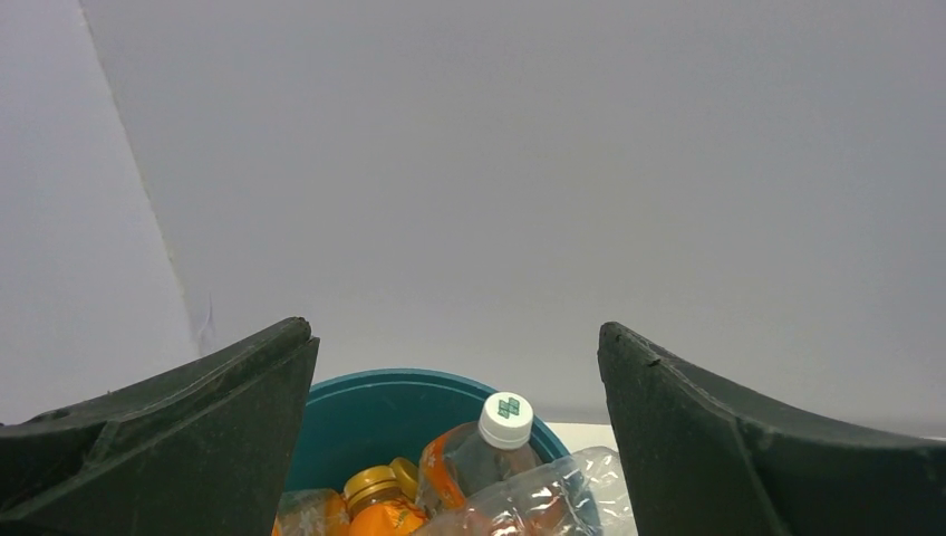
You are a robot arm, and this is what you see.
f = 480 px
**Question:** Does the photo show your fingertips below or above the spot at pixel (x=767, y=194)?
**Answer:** below

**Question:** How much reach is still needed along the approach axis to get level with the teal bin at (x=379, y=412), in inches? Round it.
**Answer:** 3 in

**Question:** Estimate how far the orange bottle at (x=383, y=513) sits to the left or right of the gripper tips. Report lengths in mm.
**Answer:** left: 54 mm

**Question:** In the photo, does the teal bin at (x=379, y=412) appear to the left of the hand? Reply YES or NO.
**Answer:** YES

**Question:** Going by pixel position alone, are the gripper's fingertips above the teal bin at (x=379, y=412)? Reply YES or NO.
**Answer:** YES

